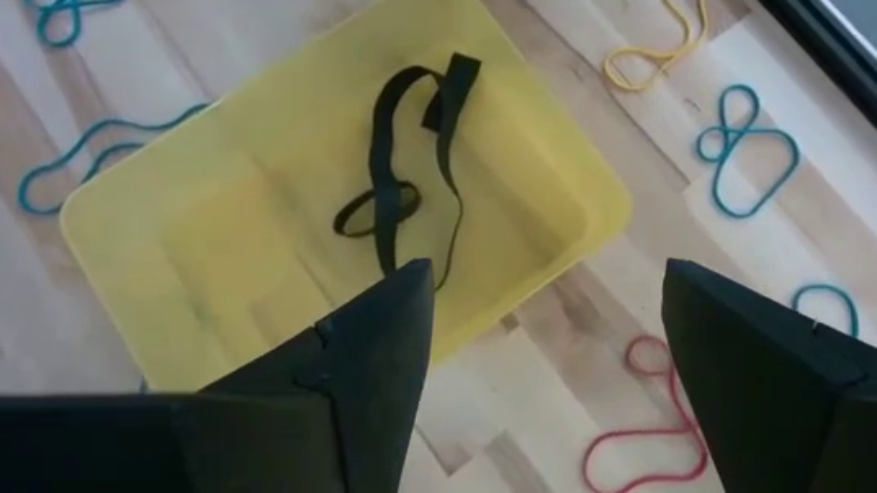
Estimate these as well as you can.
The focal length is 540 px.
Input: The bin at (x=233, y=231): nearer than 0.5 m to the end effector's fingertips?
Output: yes
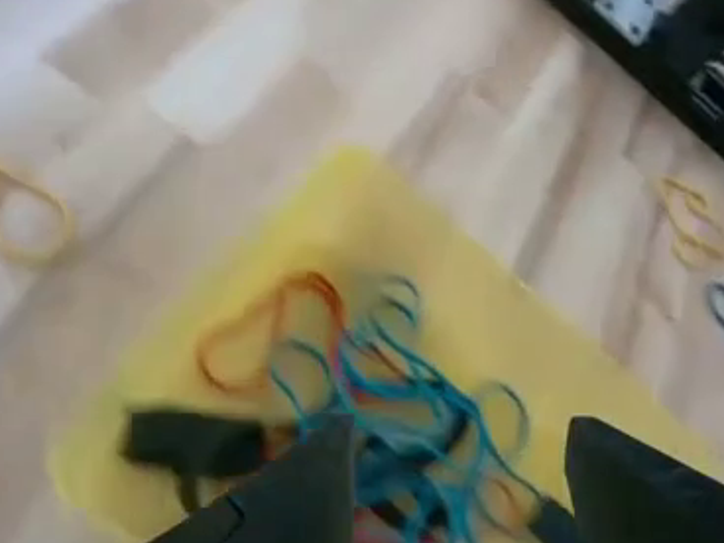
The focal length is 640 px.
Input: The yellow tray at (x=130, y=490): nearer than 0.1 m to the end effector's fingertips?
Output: no
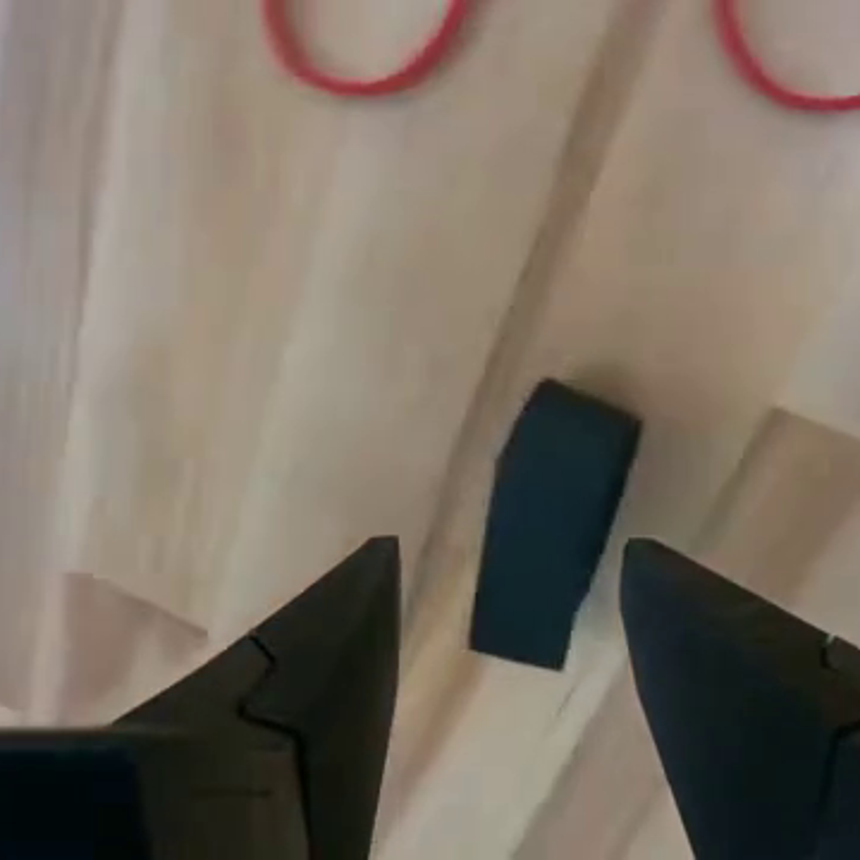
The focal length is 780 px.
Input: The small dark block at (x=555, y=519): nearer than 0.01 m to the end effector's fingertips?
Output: no
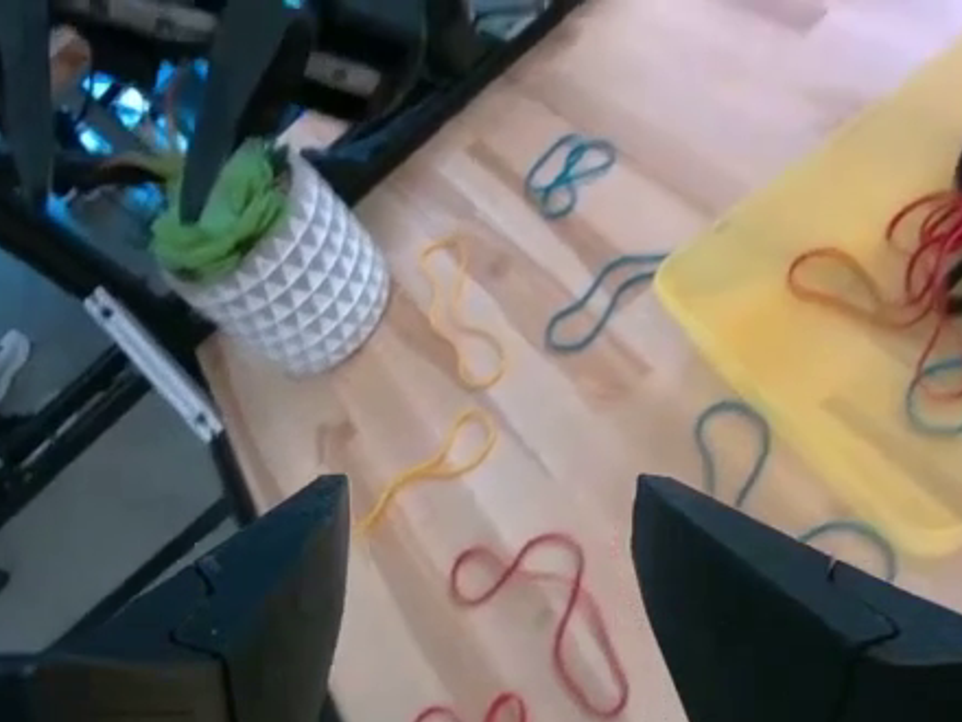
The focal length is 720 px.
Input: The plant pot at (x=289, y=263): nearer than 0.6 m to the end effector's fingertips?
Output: yes
